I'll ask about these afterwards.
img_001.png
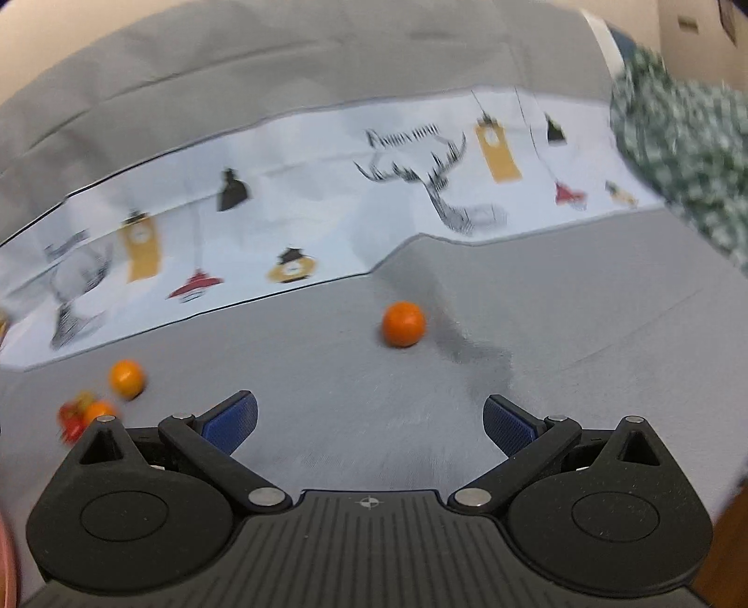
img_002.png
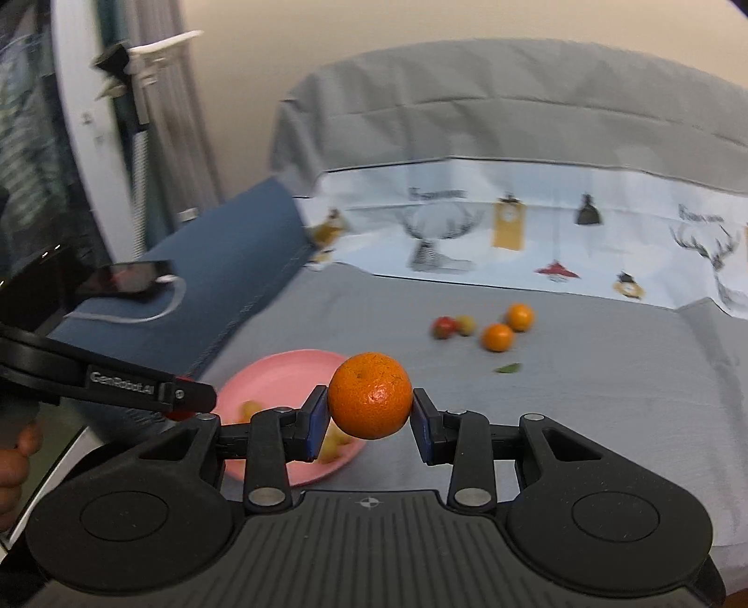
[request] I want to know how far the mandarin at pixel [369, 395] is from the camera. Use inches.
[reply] ~4.9 inches
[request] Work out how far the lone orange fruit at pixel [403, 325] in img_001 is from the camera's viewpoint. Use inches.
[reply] ~11.6 inches
